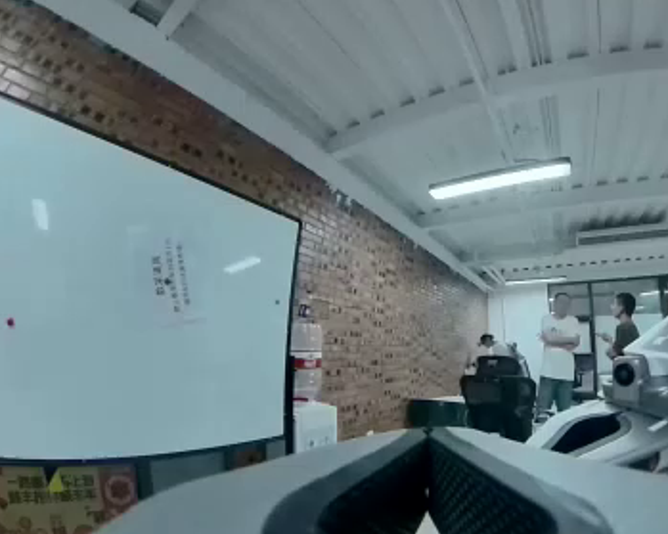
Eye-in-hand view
The distance from the camera to the surface at (385, 228) minus the distance to the paper @ (173, 278) comes out to 2.08 metres.
Of the surface at (433, 381) and the surface at (580, 123), the one nearer the lens is the surface at (580, 123).
In camera coordinates, the surface at (337, 125) has a depth of 2.37 metres.
The estimated distance from the paper @ (173, 278) to the surface at (385, 228) is 2.36 metres.
The depth of the surface at (305, 119) exceeds that of the surface at (221, 299) by 1.33 metres.
The camera depth at the surface at (334, 374) is 2.15 metres.
